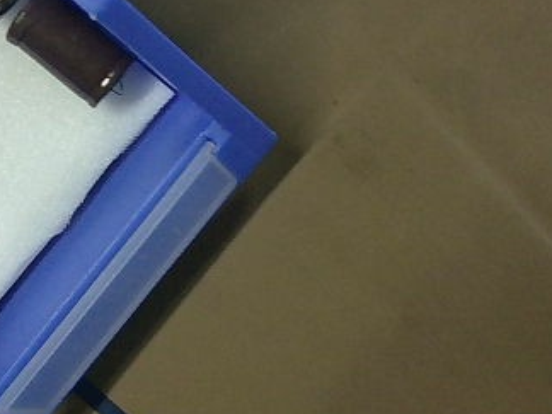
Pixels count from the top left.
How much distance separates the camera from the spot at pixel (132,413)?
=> about 431 mm
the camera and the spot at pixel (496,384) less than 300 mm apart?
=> no
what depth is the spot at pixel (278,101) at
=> about 411 mm
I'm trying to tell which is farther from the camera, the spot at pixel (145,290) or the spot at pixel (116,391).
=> the spot at pixel (116,391)
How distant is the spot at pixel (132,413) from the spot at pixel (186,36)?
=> about 205 mm
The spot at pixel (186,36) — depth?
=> about 397 mm
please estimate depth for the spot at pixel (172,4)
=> about 393 mm
